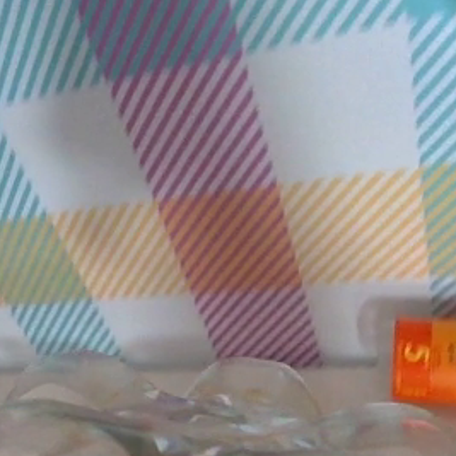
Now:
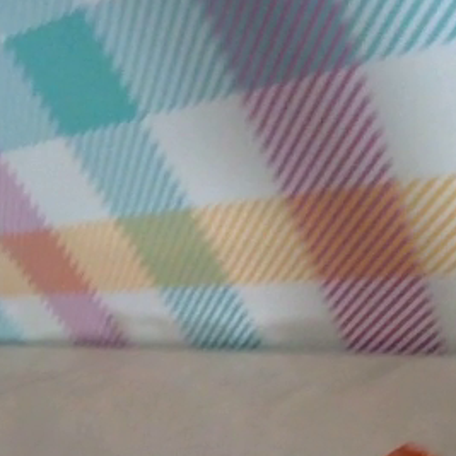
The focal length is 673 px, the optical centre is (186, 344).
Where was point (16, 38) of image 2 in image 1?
out of view
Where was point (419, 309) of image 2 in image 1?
[297, 321]
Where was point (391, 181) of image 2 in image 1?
[274, 185]
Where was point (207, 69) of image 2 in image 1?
[69, 52]
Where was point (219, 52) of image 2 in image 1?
[84, 32]
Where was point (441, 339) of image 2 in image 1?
[317, 351]
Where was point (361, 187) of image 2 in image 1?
[240, 190]
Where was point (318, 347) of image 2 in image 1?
[190, 364]
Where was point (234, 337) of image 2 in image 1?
[96, 357]
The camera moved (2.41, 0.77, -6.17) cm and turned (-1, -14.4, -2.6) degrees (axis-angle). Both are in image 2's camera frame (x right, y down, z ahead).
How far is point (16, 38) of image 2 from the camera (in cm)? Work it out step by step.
Match in image 1: out of view, so can't triangulate
Depth by eye ≈ 50.8 cm
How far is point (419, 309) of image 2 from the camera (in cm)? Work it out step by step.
Match in image 1: (297, 321)
Lens distortion: small
Corrected for the turn = (297, 321) rotated by (1, 14.4, 2.6) degrees = (484, 316)
Parallax in x = 484 − 419 = 65 px
Pixels from centre = 484 − 186 = 298 px
Depth = (focal length × move right − pixels from centre × move ahead) ÷ parallax = (673 × 2.41 − 298 × (-6.17)) ÷ 65 = (1621.93 − (-1838.66)) ÷ 65 = 3460.59 ÷ 65 = 53.2 cm
